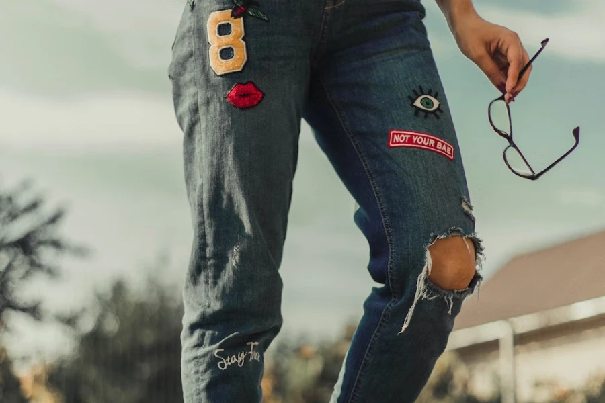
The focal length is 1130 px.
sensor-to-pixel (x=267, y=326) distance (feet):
5.1
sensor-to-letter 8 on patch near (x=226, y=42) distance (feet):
5.3
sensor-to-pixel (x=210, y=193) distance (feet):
5.2
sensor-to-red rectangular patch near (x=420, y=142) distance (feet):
5.1
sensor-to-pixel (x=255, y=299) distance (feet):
5.1
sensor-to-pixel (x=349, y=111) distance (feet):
5.4
